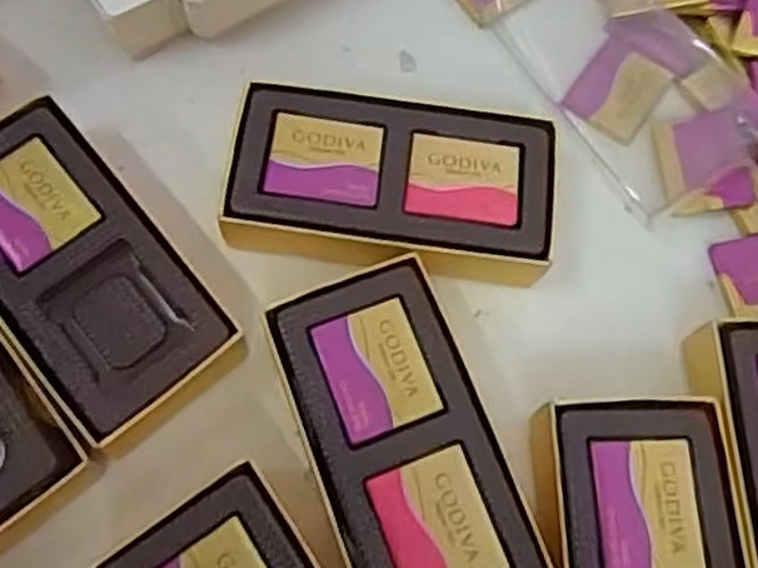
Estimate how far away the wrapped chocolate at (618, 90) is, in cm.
35.7
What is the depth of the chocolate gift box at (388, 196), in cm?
31.8
